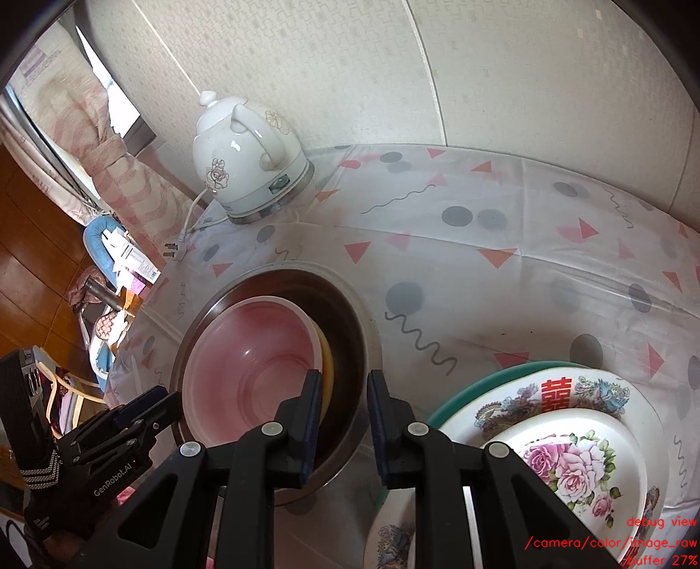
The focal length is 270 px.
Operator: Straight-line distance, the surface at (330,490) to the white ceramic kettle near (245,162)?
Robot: 34.9 cm.
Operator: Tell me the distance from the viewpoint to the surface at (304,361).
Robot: 19.7 cm.
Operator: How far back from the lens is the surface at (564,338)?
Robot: 14.6 cm.
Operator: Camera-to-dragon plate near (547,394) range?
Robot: 11.2 cm.
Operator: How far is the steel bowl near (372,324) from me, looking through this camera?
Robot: 15.4 cm.
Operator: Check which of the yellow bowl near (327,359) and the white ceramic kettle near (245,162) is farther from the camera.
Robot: The white ceramic kettle.
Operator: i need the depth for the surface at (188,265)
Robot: 37.0 cm.
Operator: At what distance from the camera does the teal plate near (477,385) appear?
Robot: 14.9 cm.
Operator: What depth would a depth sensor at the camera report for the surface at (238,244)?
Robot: 33.8 cm.
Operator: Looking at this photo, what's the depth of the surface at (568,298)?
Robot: 15.7 cm.
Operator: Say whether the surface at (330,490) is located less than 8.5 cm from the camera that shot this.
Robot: No.
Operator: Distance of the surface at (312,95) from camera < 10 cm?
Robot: No.
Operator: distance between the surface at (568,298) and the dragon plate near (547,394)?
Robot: 9.6 cm.
